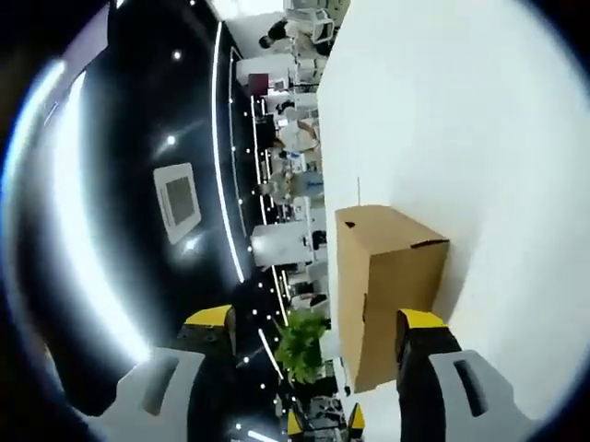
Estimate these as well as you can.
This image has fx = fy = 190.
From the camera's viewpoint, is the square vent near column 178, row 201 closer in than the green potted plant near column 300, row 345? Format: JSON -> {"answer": false}
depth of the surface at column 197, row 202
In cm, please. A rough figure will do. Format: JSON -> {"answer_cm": 267}
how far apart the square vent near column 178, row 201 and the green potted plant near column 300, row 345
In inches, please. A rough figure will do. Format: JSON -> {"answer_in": 93}
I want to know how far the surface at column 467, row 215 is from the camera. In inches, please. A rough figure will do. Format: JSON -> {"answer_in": 5}
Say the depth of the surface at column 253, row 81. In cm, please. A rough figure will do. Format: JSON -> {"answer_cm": 267}
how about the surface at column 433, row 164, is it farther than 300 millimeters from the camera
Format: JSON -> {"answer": false}
